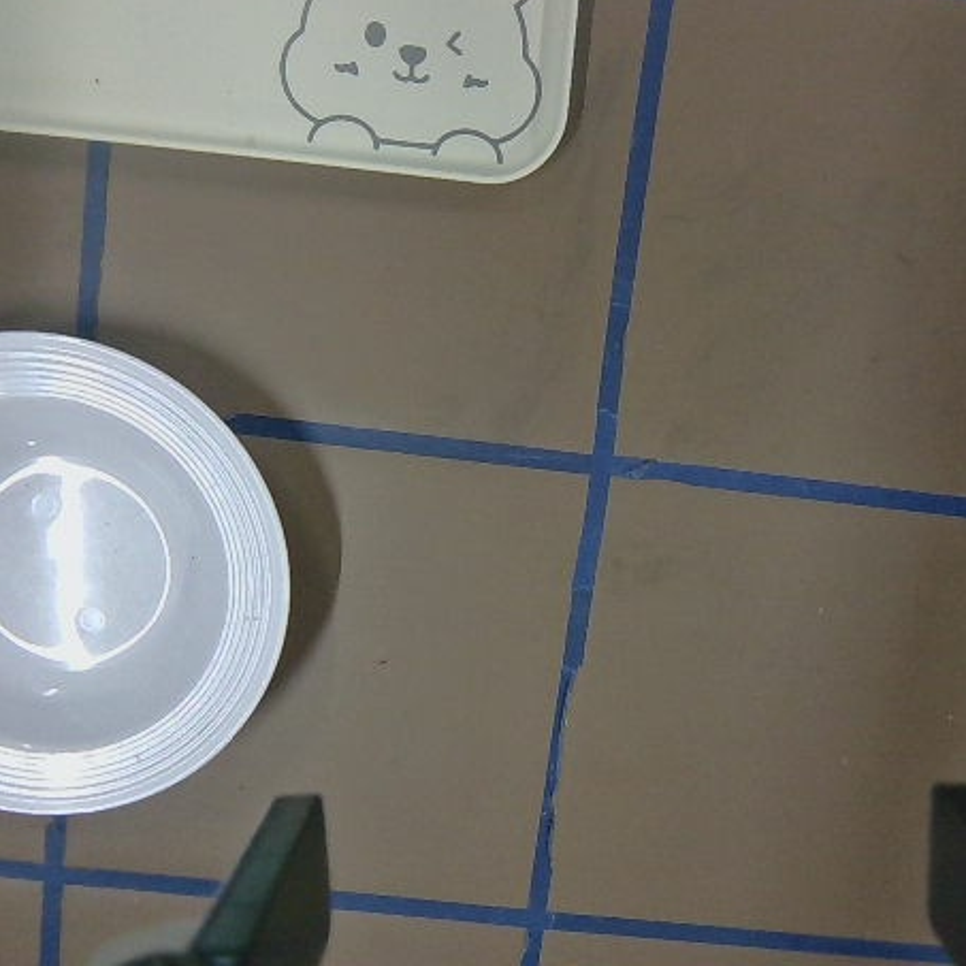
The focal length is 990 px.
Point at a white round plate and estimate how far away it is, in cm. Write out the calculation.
Location: (77, 555)
Edges: (75, 340), (75, 811)
Size in the image = 811 - 340 = 471 px
Physical size ~ 22.1 cm
Depth = focal length * physical size / size in the image = 990 * 22.1 / 471 = 46.5 cm
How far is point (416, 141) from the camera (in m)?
0.449
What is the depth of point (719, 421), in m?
0.476
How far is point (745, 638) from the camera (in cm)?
49.4
